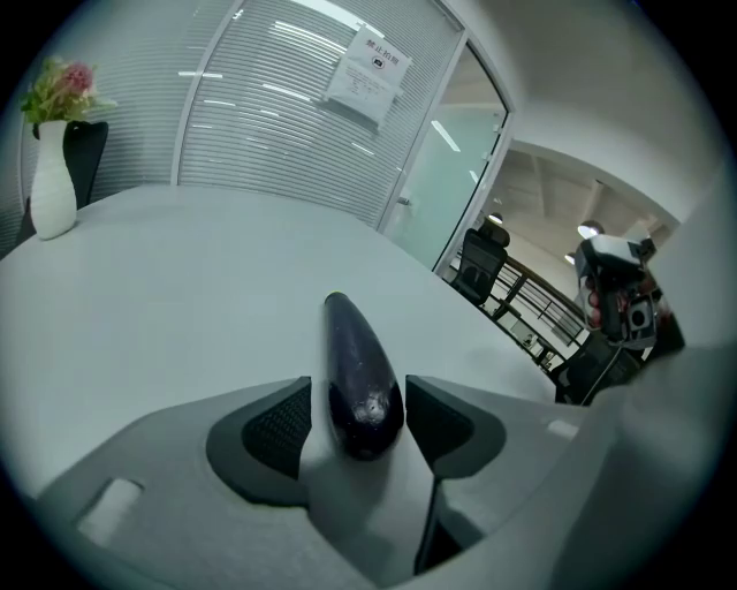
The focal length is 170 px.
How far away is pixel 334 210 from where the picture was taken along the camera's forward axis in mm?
809

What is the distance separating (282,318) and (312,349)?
4.8 centimetres

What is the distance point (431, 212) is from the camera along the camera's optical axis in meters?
1.693

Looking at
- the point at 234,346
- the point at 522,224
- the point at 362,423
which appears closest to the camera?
the point at 362,423

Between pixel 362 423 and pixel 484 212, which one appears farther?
pixel 484 212

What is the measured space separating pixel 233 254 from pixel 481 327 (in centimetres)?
46.3

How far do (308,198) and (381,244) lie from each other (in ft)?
1.708

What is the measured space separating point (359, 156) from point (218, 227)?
0.801 m

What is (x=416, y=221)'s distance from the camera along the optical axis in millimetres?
1848

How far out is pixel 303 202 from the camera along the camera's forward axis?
0.751 meters

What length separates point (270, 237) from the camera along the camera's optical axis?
12.38 inches

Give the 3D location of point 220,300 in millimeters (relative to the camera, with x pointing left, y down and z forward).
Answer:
(154, 7, 150)

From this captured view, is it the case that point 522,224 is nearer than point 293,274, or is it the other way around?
point 293,274

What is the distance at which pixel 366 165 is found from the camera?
0.809 meters

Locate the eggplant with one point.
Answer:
(359, 370)

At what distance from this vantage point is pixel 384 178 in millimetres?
901

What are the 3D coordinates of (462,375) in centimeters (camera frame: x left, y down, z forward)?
(-11.7, 10.1, 18.8)

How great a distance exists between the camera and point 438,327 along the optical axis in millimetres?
258
